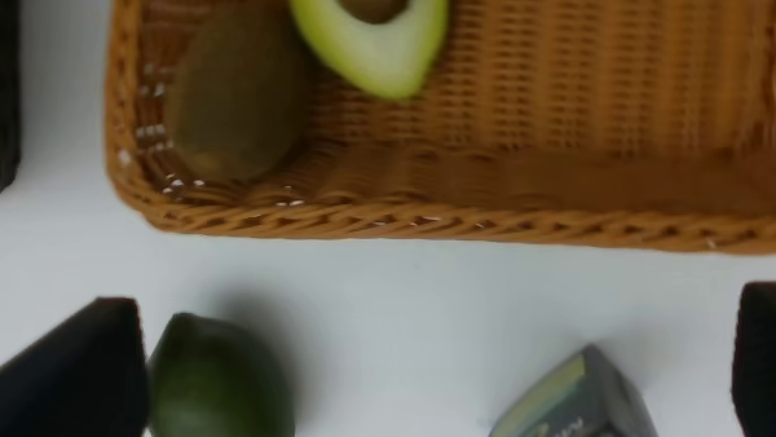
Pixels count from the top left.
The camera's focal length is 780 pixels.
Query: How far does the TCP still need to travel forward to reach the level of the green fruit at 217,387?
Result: Still 5.6 inches.
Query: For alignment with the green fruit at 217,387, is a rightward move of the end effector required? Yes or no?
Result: No.
